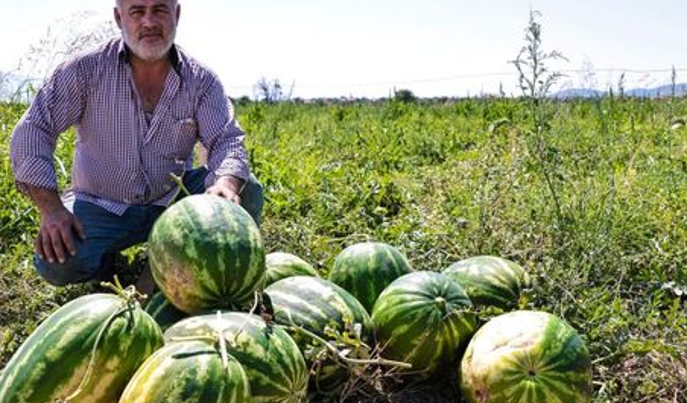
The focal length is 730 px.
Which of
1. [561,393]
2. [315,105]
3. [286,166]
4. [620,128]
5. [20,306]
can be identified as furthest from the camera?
[315,105]

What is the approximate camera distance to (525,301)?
9.00 ft

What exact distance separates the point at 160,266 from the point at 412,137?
5756 millimetres

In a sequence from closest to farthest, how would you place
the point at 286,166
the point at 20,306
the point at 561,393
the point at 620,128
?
the point at 561,393 < the point at 20,306 < the point at 286,166 < the point at 620,128

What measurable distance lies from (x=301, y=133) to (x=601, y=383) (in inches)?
258

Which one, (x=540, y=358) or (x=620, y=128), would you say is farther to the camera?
(x=620, y=128)

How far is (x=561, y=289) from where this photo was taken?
319 cm

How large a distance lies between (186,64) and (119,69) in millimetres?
358

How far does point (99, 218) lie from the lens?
11.9ft

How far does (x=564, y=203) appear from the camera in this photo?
12.7 feet

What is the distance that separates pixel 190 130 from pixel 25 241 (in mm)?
1299

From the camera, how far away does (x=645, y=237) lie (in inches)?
147

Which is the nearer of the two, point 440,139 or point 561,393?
point 561,393

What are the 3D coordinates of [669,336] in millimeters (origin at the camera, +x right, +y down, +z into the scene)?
(1288, 534, 3000)

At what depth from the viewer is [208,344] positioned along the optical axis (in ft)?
6.61

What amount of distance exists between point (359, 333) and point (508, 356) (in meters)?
0.47

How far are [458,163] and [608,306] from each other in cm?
306

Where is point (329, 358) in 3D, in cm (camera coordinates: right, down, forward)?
(-5, 52, 248)

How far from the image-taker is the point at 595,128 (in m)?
6.44

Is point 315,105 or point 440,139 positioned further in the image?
point 315,105

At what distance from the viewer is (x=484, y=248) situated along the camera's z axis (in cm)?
368

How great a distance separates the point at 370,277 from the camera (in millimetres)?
2968

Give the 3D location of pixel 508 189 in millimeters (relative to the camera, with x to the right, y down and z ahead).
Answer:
(897, -68, 4058)
